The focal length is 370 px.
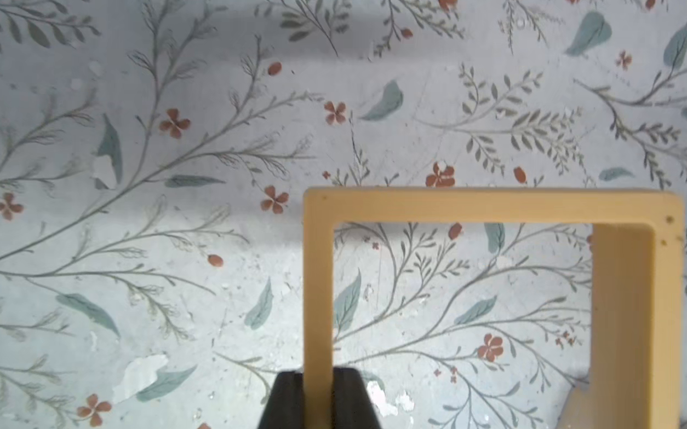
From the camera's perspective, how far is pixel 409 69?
0.645ft

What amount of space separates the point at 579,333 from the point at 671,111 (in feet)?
0.45

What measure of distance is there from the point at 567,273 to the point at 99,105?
0.27 metres

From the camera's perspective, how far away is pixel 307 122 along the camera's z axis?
0.19 metres

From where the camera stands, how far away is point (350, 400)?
3.20 inches

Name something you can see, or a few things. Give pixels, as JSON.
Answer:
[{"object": "yellow box", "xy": [486, 204]}]

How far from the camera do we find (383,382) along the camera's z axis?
20.9 cm

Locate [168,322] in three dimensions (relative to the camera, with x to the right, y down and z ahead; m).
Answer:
(-0.089, 0.050, 0.187)

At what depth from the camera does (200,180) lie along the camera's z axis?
0.18 meters

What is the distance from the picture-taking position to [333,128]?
0.19 meters

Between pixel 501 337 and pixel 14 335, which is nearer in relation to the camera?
pixel 14 335

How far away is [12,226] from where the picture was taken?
171 millimetres

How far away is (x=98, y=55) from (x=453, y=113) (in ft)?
0.61

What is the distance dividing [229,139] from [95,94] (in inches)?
2.64

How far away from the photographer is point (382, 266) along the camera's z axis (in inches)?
8.01

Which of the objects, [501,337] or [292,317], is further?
[501,337]

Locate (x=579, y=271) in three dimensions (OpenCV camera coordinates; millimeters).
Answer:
(136, 30, 223)

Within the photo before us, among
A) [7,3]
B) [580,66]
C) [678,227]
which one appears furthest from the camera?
[580,66]
